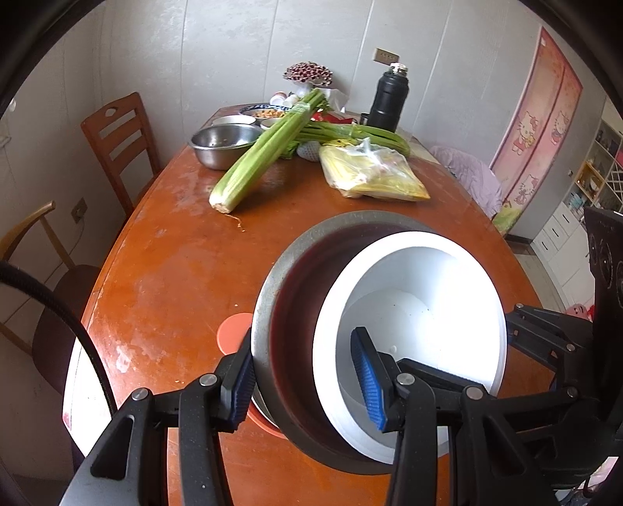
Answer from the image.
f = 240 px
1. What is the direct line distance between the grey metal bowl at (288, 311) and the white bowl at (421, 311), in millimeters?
85 millimeters
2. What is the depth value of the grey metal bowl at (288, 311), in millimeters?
111 millimeters
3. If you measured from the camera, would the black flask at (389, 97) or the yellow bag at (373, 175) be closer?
The yellow bag
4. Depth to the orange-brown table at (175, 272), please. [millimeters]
273 millimeters
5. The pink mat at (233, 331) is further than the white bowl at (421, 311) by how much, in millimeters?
61 millimeters
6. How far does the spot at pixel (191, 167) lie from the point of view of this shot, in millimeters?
438 millimeters
